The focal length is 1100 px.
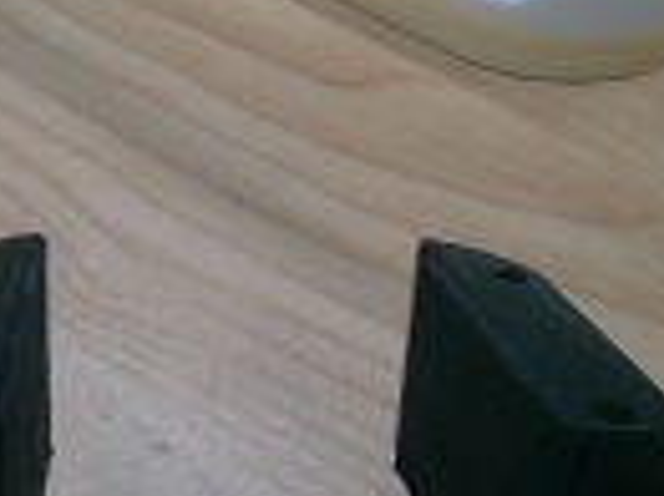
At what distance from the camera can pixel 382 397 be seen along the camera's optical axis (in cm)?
16.0

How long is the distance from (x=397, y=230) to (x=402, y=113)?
28 millimetres

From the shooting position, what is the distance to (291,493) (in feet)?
0.49

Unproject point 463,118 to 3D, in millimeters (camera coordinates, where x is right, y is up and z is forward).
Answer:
(22, 23, 203)

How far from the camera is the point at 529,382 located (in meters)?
0.08

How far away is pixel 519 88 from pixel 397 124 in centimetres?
2.6

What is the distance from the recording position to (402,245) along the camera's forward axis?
0.18 metres

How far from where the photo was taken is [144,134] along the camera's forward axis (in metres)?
0.19

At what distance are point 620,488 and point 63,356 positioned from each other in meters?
0.10

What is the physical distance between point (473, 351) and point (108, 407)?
0.08 metres

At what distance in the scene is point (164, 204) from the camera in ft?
0.59

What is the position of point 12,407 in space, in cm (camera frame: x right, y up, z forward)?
(-2.3, -1.2, 7.7)

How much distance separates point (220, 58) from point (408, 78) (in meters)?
0.04

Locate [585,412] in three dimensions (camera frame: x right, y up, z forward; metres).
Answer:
(0.017, -0.011, 0.078)

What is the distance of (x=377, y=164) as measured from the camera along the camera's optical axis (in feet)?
0.63

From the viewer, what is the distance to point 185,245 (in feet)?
0.57

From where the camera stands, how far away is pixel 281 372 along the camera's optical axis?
0.16 metres
